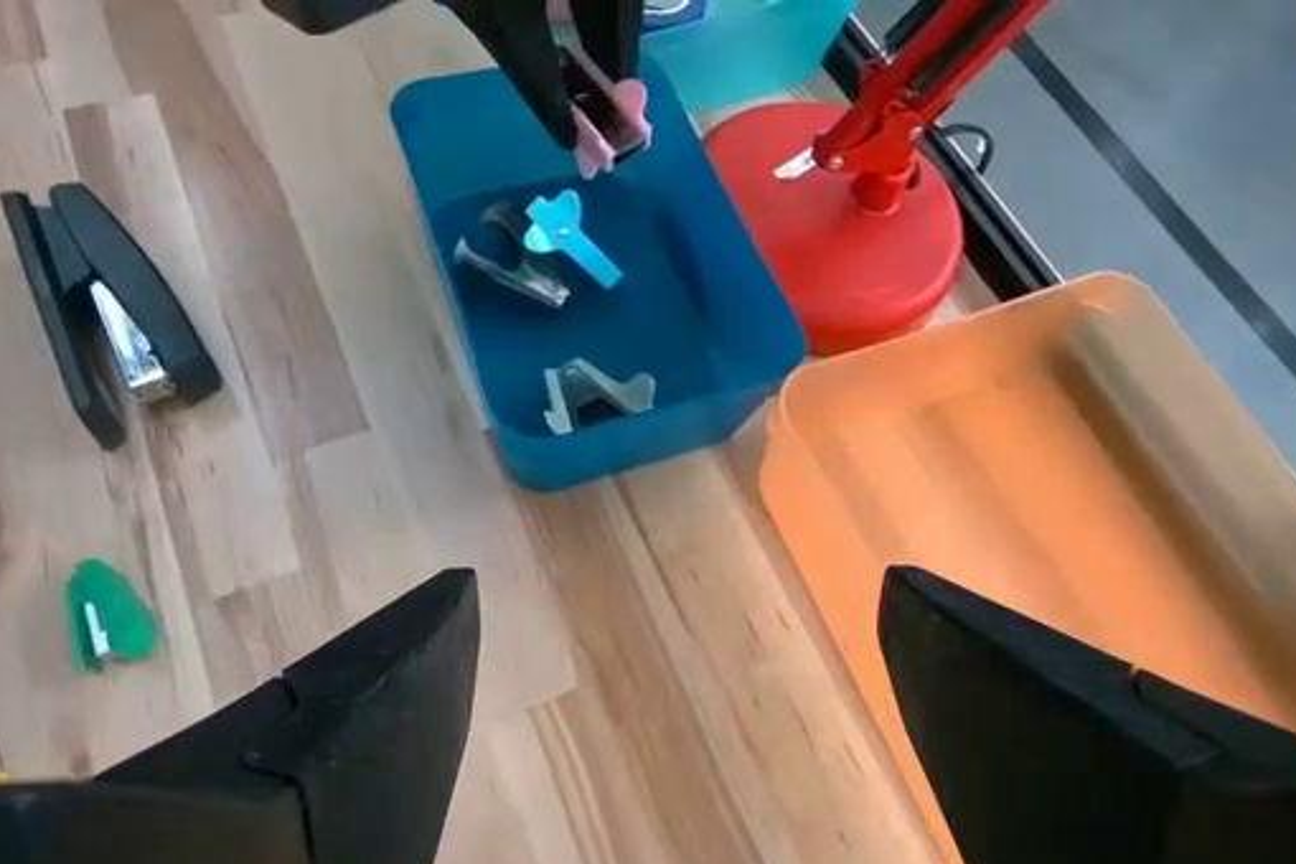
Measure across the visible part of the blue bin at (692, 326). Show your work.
Real size ~ 13.5 cm
Opposite edges: (452, 299), (729, 208)
Size in pixels = sqrt((729 - 452)**2 + (299 - 208)**2) = 292 px
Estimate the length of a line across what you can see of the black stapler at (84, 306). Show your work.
Real size ~ 5.0 cm
Opposite edges: (45, 328), (156, 267)
Size in pixels = sqrt((156 - 45)**2 + (328 - 267)**2) = 127 px
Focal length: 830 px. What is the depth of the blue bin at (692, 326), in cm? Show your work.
Distance = focal length * real size / size in pixels = 830 * 13.5 / 292 = 38.4 cm
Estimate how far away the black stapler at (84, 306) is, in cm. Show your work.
Distance = focal length * real size / size in pixels = 830 * 5.0 / 127 = 32.7 cm
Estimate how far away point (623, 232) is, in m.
0.42
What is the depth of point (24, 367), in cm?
35.3
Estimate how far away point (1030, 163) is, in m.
1.66
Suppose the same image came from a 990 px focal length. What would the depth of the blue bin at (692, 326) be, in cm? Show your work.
Distance = focal length * real size / size in pixels = 990 * 13.5 / 292 = 45.8 cm
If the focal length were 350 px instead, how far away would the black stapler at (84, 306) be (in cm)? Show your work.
Distance = focal length * real size / size in pixels = 350 * 5.0 / 127 = 13.8 cm
